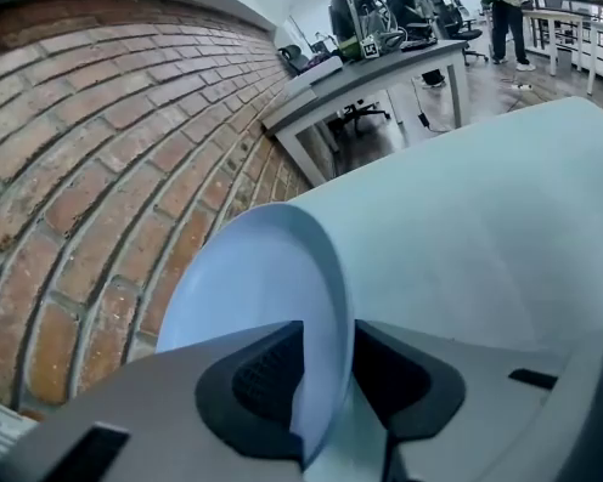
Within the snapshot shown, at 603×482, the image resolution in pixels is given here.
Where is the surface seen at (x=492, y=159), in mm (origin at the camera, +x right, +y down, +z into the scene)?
(166, -72, 102)

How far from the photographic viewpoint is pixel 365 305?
120mm

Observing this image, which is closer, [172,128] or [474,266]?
[474,266]

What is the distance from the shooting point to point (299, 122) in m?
0.634

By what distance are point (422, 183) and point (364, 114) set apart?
240.4 centimetres

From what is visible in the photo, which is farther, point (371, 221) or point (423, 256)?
point (371, 221)

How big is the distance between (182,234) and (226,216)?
11.9cm

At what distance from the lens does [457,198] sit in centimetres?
11.2

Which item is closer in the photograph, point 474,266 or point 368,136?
point 474,266

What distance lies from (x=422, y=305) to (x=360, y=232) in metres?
0.079

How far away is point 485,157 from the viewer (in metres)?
0.108

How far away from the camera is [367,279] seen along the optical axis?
0.129m

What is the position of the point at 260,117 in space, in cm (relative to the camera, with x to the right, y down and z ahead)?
(-18.5, -52.1, 69.0)

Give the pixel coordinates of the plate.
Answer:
(249, 290)

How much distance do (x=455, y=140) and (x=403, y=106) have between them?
7.714ft

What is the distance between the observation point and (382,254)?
132 millimetres

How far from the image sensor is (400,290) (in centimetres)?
11.0

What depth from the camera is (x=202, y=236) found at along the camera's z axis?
0.344 meters
